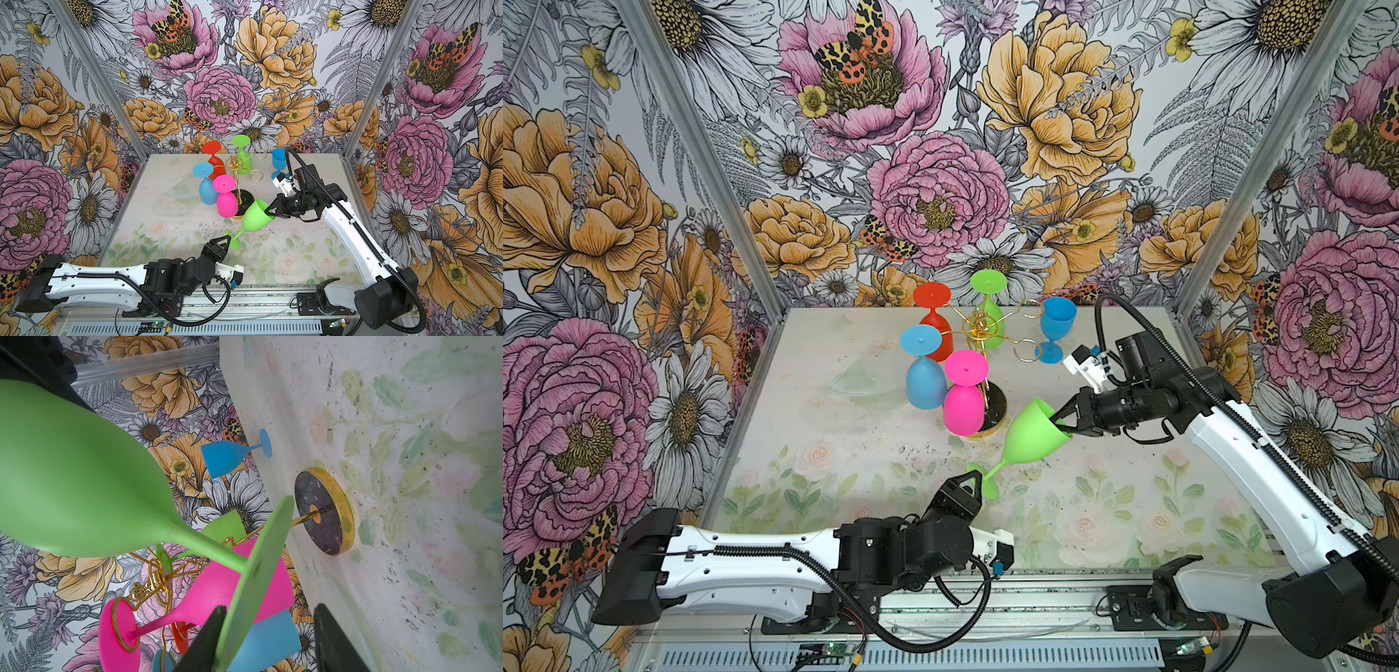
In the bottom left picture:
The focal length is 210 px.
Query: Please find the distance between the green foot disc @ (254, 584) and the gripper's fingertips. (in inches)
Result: 0.9 in.
